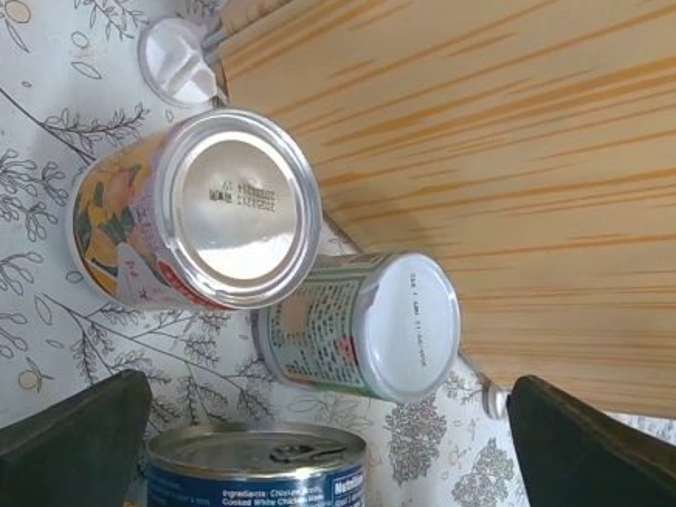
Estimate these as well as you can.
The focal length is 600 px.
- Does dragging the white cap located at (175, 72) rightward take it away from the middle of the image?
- no
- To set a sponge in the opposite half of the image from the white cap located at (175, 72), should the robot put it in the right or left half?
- right
